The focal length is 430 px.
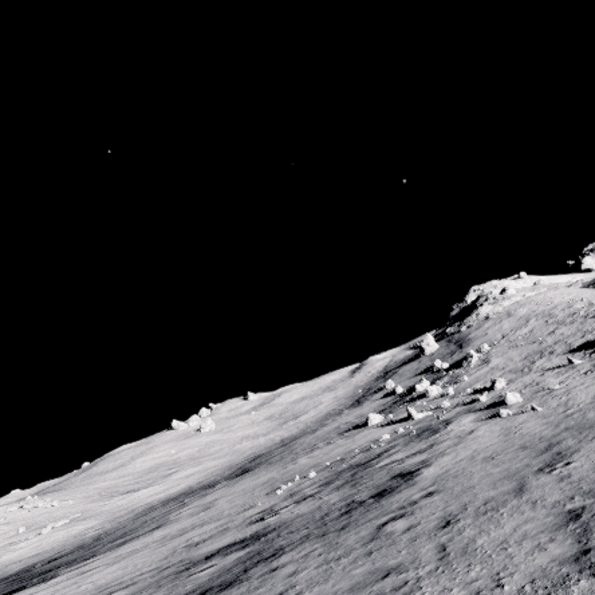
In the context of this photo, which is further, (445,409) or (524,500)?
(445,409)

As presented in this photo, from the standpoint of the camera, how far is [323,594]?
898 centimetres

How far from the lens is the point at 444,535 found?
9.53 metres

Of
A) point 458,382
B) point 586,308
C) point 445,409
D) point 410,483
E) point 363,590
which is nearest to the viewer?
point 363,590

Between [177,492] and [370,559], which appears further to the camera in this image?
[177,492]

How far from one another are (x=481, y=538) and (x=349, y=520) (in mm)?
5611

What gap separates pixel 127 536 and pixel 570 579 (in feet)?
96.8

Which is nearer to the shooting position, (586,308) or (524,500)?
(524,500)

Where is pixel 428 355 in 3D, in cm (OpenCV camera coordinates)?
(2364, 1073, 7380)

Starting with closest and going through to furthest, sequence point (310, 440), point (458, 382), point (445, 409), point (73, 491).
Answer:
point (445, 409), point (458, 382), point (310, 440), point (73, 491)

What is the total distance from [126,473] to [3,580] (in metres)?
40.8

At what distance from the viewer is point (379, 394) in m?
61.9

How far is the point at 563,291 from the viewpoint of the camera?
7204 centimetres

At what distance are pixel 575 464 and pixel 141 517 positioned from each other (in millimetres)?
35826

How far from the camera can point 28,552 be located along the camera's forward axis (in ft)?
132

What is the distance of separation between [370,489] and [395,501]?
2.86 meters

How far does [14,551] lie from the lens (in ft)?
138

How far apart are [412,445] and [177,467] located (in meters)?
53.0

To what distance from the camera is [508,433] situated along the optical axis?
16764 mm

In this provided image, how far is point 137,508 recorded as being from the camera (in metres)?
44.9

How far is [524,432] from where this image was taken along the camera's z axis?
16029 mm

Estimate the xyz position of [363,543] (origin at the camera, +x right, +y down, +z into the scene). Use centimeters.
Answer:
(181, 657, 1097)

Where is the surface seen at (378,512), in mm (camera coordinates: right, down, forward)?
(2617, 6856, 13052)
